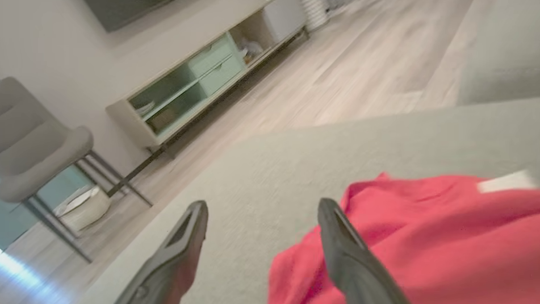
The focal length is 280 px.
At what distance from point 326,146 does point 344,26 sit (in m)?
2.603

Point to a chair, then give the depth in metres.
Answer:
(20, 146), 1.144 metres

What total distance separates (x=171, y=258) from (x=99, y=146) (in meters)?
2.139

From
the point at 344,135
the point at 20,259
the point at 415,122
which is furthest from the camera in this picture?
the point at 20,259

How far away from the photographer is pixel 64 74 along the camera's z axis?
1.748 meters

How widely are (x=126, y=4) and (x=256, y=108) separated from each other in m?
1.124

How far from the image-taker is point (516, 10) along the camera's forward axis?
0.481m

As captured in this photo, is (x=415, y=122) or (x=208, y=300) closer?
(x=208, y=300)

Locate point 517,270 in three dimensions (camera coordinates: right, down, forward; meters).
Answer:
(0.094, 0.044, 0.101)

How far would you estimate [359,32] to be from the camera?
2234 mm

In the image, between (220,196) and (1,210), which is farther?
(1,210)

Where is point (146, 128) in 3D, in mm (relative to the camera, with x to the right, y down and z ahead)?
(-800, -150, 1800)

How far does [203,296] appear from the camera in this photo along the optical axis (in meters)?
0.240

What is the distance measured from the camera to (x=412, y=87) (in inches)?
46.16

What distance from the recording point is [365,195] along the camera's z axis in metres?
0.175

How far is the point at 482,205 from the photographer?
12.2cm

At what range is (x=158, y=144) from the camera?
185.7 centimetres

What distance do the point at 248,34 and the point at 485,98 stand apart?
8.421ft

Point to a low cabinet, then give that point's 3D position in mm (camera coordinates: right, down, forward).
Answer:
(202, 73), at (-490, -571, 2100)
